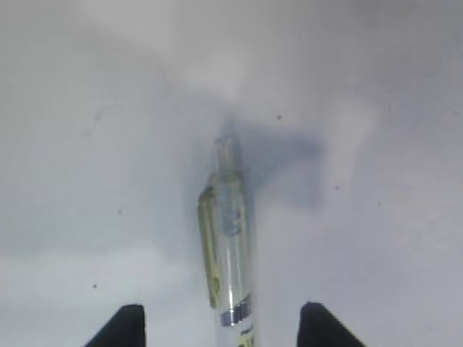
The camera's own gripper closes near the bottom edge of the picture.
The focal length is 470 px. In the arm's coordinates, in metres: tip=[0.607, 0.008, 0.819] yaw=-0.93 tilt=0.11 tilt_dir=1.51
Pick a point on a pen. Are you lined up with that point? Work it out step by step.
Pen: at (222, 203)
Where the gripper would land: (229, 279)
Gap right in the picture ~ -0.003 m
Gap up in the picture ~ 0.026 m
Picture right, in the arm's axes = (cos(yaw), sin(yaw)) = (cos(-0.93), sin(-0.93)) = (0.598, -0.802)
Picture up, in the arm's axes = (-sin(yaw), cos(yaw)) = (0.802, 0.598)
Move = gap right * picture right + gap up * picture up = -0.003 * (0.598, -0.802) + 0.026 * (0.802, 0.598) = (0.019, 0.018) m
Goal = tip + move = (0.607, 0.008) + (0.019, 0.018) = (0.626, 0.026) m
Length of the move = sqrt(0.019**2 + 0.018**2) = 0.026 m
Lined up (within 0.02 m)? 0.026 >= 0.02, so no
